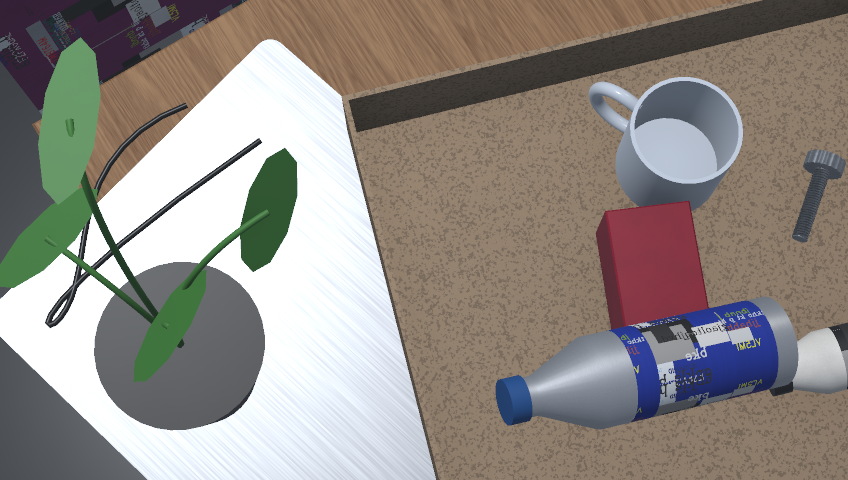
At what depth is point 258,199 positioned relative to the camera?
31.56 inches

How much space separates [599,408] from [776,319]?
0.449 ft

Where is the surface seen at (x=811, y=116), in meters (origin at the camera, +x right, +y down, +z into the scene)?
(0.292, -0.093, 1.083)

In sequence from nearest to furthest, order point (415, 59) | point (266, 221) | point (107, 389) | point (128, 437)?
point (266, 221) → point (107, 389) → point (128, 437) → point (415, 59)

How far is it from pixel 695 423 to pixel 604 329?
0.09m

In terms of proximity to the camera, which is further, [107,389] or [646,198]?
[646,198]

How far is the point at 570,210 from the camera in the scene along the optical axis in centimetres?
106.5

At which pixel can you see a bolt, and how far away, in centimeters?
(820,173), 105.2 centimeters

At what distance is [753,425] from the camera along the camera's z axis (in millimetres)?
1024

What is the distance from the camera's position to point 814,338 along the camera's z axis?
1.00 metres

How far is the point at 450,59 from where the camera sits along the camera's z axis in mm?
1101

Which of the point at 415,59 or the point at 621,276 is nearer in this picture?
the point at 621,276

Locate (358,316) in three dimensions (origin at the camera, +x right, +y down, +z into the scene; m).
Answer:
(-0.048, 0.056, 1.049)

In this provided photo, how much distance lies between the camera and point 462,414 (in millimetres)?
1027

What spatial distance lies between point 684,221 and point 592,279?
0.09 metres

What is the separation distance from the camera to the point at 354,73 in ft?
3.60

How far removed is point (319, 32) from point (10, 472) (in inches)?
32.72

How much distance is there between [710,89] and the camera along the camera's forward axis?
1005 mm
